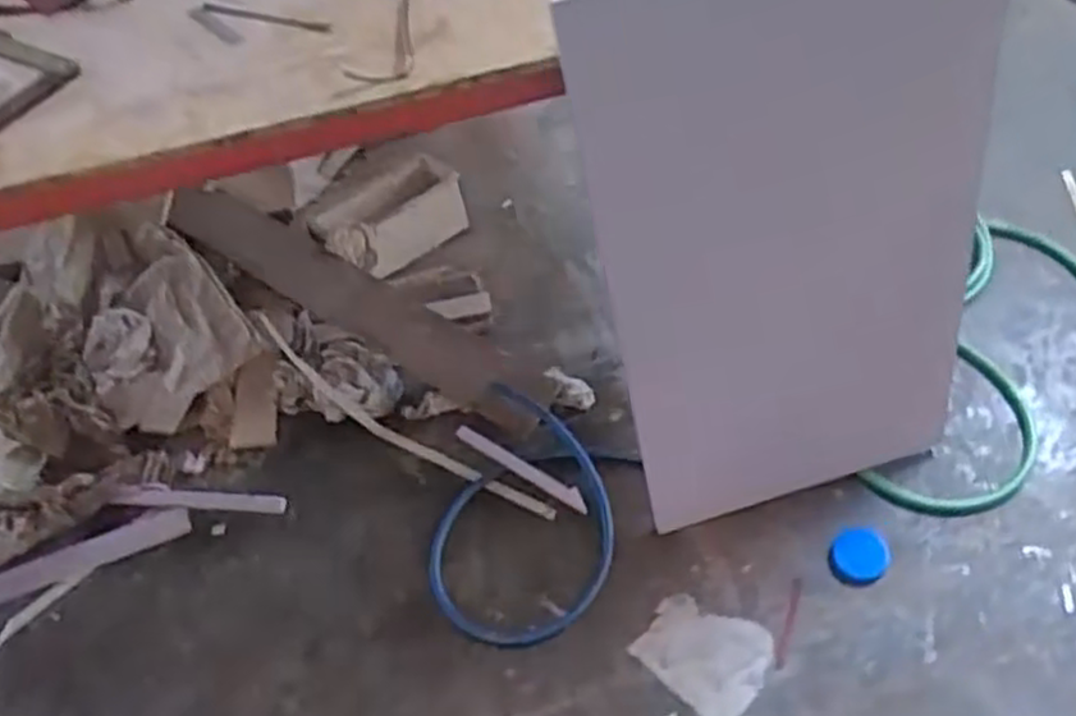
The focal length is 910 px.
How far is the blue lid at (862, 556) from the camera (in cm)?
157.3
